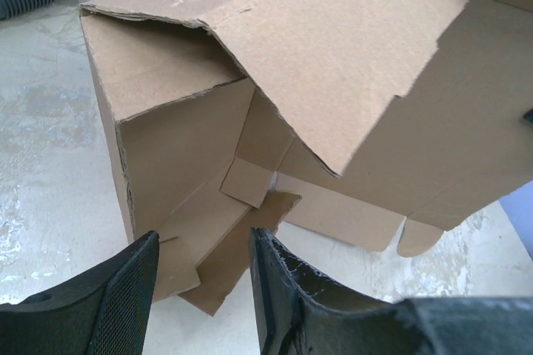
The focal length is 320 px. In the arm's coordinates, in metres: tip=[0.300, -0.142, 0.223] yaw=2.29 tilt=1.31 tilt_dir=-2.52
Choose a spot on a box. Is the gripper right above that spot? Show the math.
Box: at (319, 114)
Going straight down, the gripper lands at: (143, 286)
Error right in the image ≈ 0.012 m
Error up in the image ≈ 0.020 m
Image right, in the arm's axes = (cos(yaw), sin(yaw)) = (cos(2.29), sin(2.29)) = (-0.659, 0.752)
Image up, in the arm's axes = (-sin(yaw), cos(yaw)) = (-0.752, -0.659)
Move = error right * image right + error up * image up = 0.012 * (-0.659, 0.752) + 0.020 * (-0.752, -0.659) = (-0.023, -0.004) m
New position = tip + move = (0.300, -0.142) + (-0.023, -0.004) = (0.277, -0.146) m
Length of the move = sqrt((-0.023)^2 + (-0.004)^2) = 0.023 m
Lined up (within 0.02 m)? 0.023 >= 0.02, so no
